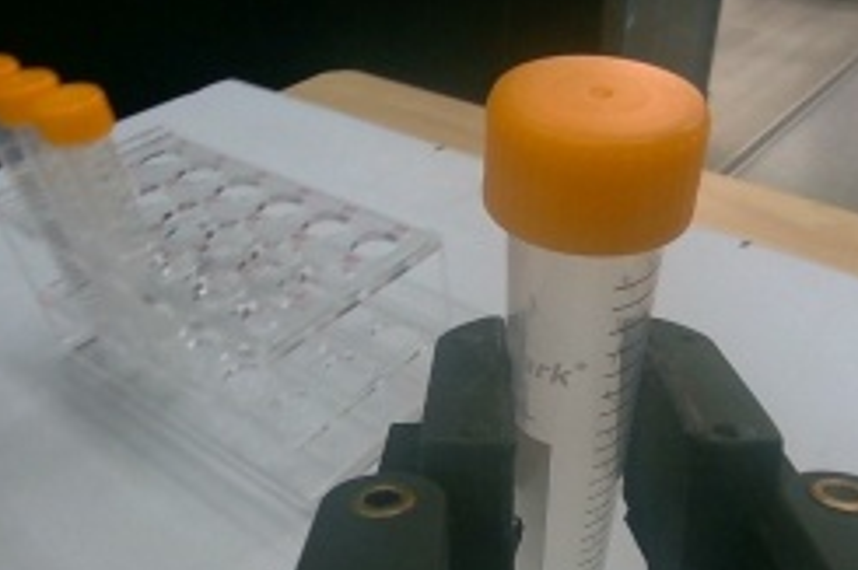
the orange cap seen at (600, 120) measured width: 2 cm.
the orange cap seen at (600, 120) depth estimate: 6 cm.
